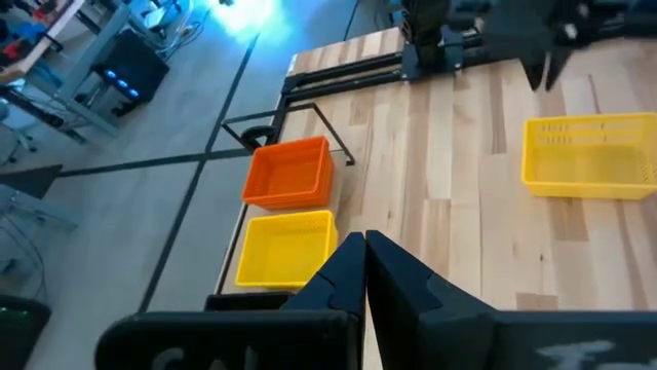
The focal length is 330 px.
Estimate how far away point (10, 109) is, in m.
3.885
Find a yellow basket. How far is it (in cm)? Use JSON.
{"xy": [589, 153], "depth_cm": 49.2}
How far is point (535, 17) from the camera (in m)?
0.258
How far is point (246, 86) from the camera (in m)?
2.722
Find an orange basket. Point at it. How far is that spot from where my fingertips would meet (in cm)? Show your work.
Where the fingertips would meet: pixel (362, 246), depth ≈ 11.0 cm
Orange basket: pixel (291, 173), depth ≈ 66.4 cm
Forward = object depth − fingertip depth = 66.4 − 11.0 = 55.4 cm
Right of the fingertips ≈ -9.1 cm
Down from the fingertips ≈ -4.9 cm
Distance = √(forward² + right² + down²) = √(55.4² + (-9.1)² + (-4.9)²) = 56.4 cm
